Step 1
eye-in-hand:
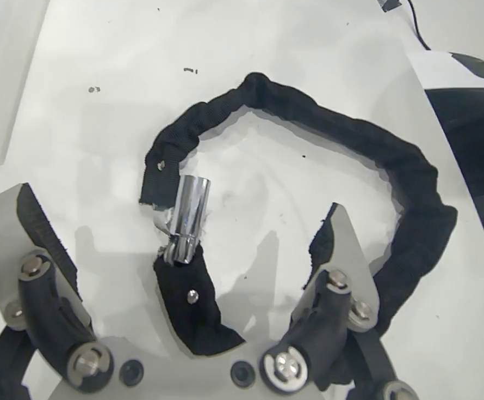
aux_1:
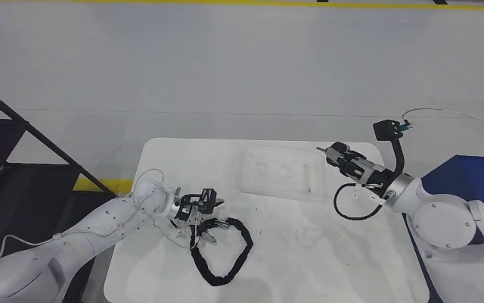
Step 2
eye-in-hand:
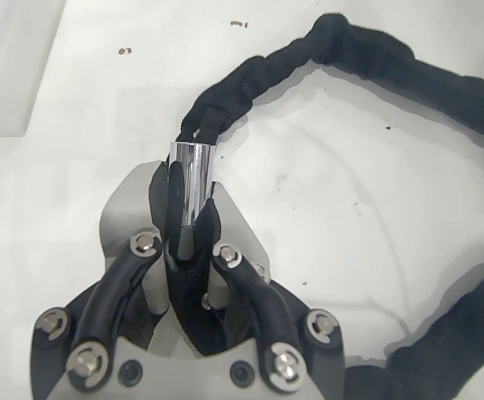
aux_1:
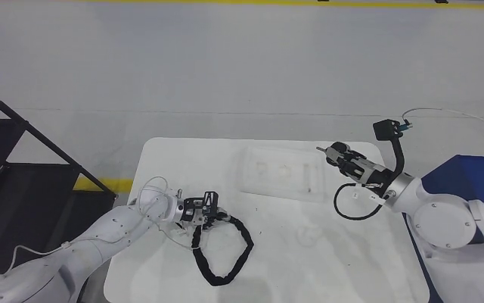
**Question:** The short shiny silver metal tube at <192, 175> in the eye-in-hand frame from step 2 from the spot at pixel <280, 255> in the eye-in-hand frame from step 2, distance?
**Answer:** roughly 6 cm

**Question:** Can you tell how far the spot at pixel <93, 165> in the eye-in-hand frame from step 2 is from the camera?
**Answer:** roughly 14 cm

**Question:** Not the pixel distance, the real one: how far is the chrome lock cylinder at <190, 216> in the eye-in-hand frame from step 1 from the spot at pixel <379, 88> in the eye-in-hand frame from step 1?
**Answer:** roughly 21 cm

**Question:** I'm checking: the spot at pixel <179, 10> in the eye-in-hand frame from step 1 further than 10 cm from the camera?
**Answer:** yes

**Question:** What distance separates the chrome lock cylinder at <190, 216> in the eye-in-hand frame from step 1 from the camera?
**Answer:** roughly 14 cm

